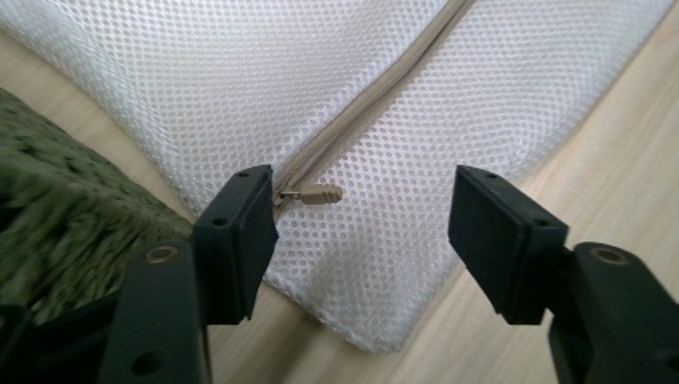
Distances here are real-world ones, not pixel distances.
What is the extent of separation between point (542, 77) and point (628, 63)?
2.12 inches

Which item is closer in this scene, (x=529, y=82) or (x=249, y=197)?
(x=249, y=197)

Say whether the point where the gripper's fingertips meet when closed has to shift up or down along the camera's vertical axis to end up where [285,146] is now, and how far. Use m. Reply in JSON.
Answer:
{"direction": "up", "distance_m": 0.027}

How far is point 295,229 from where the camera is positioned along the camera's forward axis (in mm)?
152

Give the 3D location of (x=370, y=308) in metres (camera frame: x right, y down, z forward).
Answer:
(0.014, 0.049, 0.144)

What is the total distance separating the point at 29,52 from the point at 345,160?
170 millimetres

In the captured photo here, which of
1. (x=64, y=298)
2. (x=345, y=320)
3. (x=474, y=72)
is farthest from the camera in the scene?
(x=474, y=72)

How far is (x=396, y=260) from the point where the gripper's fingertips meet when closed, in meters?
0.043

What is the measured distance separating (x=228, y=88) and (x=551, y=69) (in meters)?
0.156

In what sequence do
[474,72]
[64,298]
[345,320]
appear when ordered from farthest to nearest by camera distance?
[474,72], [345,320], [64,298]

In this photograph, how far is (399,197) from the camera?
0.506 feet

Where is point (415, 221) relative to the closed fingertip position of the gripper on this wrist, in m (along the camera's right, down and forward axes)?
(0.023, 0.007, 0.039)

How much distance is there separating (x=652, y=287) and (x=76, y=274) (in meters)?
0.119

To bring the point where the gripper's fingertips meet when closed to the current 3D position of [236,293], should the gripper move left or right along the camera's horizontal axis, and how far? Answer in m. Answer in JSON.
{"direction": "left", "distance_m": 0.033}

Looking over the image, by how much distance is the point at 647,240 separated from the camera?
0.510ft

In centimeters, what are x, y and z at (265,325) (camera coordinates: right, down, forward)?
(-3.0, 5.6, 14.4)

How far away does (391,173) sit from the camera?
0.513 feet

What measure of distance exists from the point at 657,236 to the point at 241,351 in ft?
0.625

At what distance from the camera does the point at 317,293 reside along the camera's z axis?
14.6 cm

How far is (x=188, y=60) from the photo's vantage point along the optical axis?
168 millimetres

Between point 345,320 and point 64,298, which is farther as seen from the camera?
point 345,320

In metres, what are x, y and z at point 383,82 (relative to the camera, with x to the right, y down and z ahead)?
(0.022, -0.053, 0.168)

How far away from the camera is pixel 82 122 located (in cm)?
16.5

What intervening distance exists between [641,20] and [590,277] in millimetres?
189

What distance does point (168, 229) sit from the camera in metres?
0.098

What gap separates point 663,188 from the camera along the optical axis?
0.162 meters

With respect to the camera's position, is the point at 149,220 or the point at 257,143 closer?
the point at 149,220
